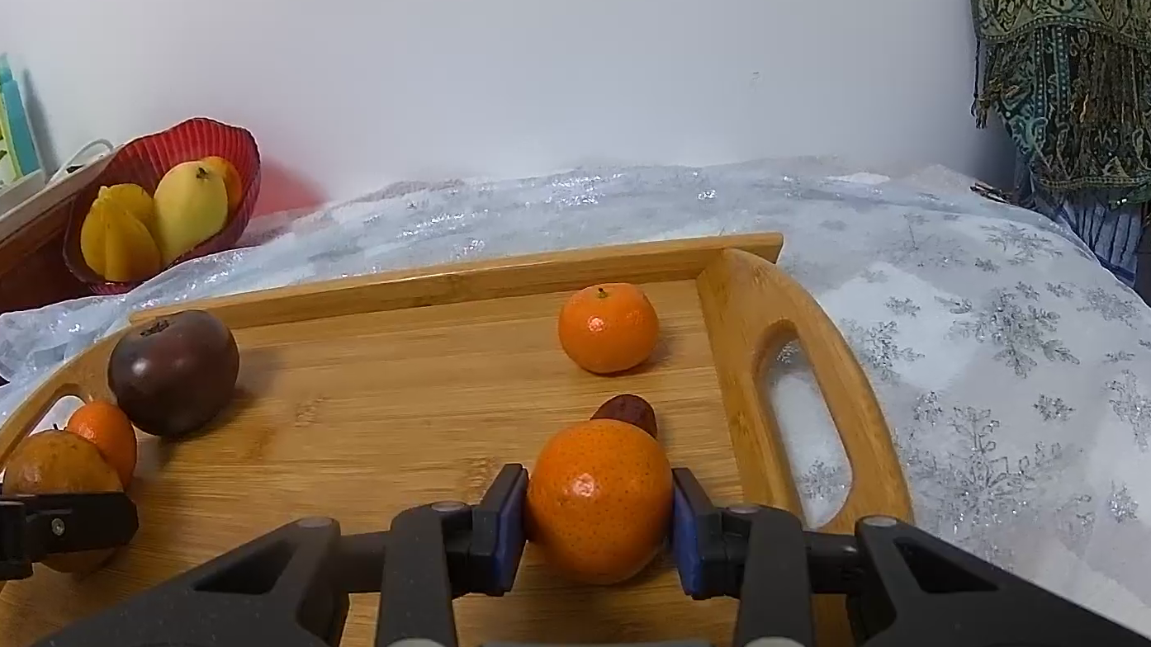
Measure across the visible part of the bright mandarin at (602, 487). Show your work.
Real size ≈ 3.5 cm
Endpoints: (582, 580), (617, 421)
Size in the image = sqrt((617 - 582)^2 + (580 - 421)^2) = 163 px
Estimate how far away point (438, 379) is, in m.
0.243
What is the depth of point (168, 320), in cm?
22.8
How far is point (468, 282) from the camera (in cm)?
28.9
